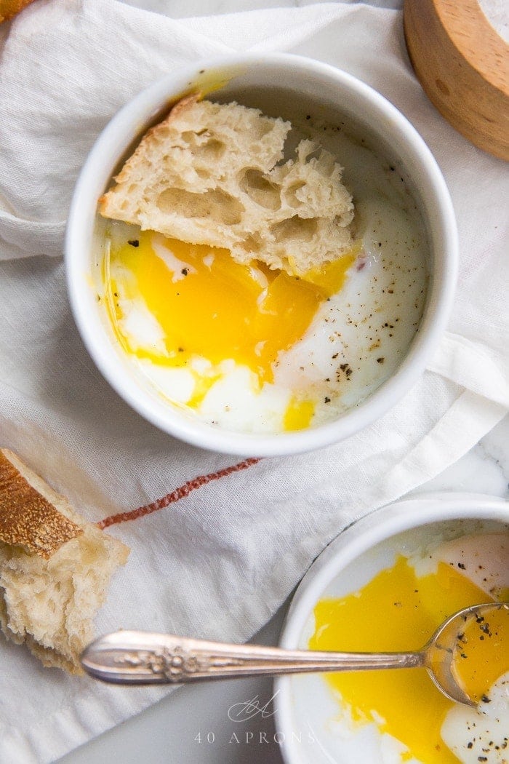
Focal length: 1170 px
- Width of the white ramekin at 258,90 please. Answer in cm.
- roughly 10.0 centimetres
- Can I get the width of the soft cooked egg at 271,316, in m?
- roughly 0.079 metres
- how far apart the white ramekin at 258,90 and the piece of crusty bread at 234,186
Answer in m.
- roughly 0.026 metres
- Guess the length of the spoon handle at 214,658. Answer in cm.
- roughly 8.7 centimetres
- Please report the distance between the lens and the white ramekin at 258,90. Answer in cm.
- roughly 30.5 centimetres
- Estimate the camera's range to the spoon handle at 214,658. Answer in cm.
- roughly 30.0 centimetres
